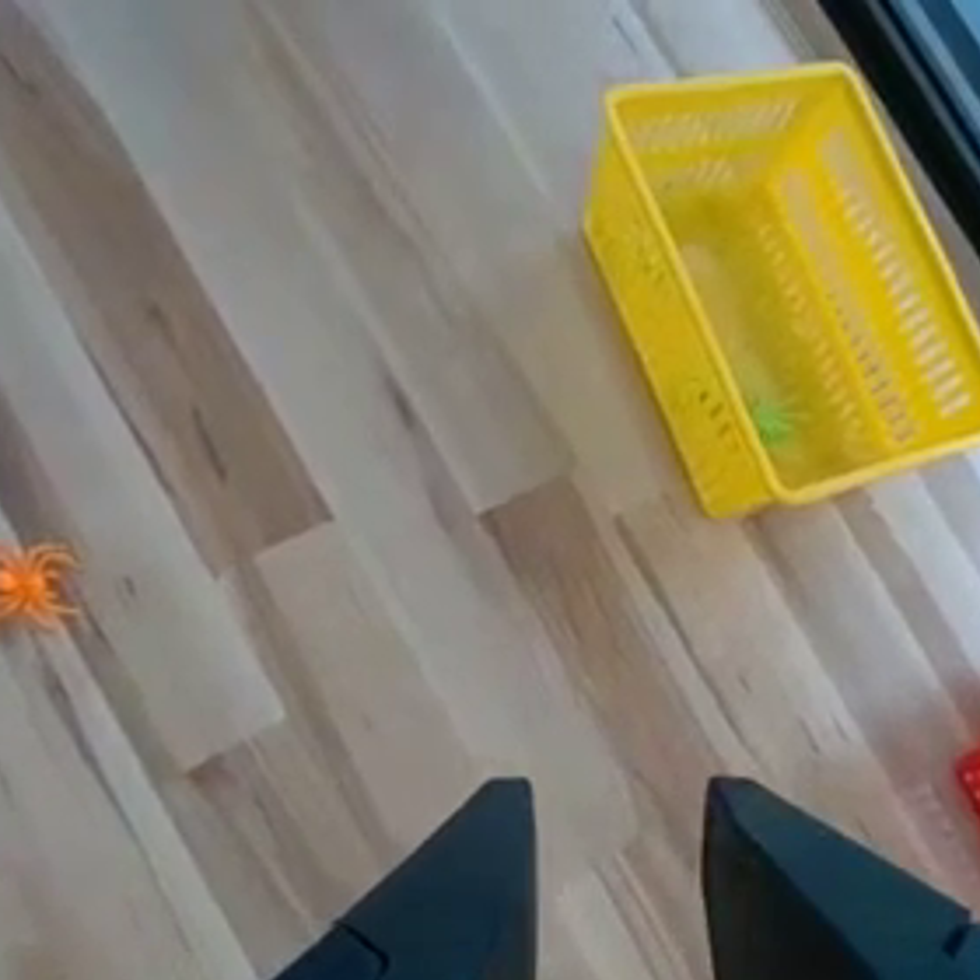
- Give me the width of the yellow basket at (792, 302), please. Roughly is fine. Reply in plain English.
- The span of the yellow basket at (792, 302) from edge to edge is 12 centimeters.
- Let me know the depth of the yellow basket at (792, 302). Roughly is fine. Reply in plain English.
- The z-distance from the camera to the yellow basket at (792, 302) is 45 centimeters.
